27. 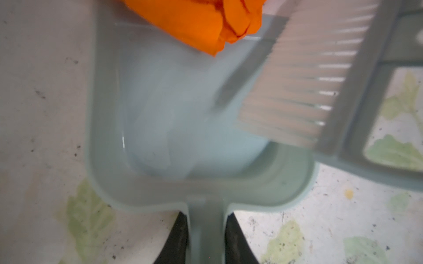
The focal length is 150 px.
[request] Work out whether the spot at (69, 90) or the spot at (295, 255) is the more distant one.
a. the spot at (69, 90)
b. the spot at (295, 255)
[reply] b
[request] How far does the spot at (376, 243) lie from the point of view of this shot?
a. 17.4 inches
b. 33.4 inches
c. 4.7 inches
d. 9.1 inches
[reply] c
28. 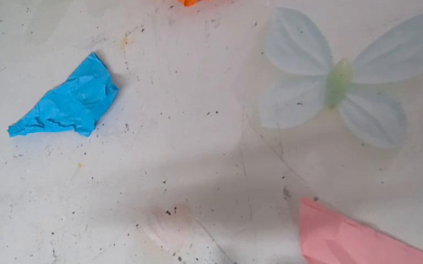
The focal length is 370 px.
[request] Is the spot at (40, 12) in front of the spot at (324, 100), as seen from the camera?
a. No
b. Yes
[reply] a
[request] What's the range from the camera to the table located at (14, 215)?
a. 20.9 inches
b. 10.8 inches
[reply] b
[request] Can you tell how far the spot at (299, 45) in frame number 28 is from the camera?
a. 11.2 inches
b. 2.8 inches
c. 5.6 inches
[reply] a
